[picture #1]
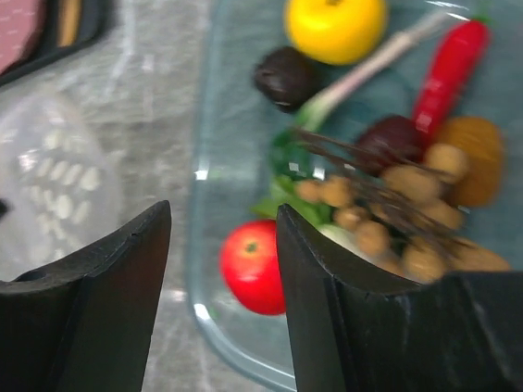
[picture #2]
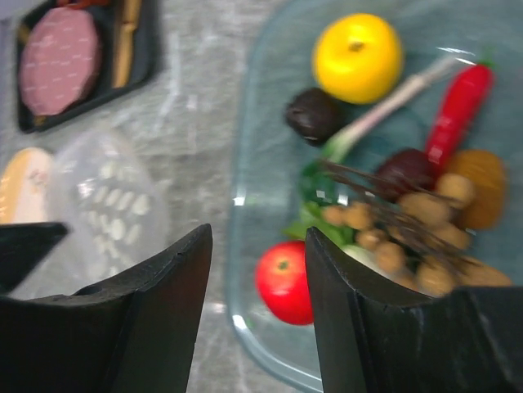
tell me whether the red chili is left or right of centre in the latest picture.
Right

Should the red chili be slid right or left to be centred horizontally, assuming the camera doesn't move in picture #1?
Left

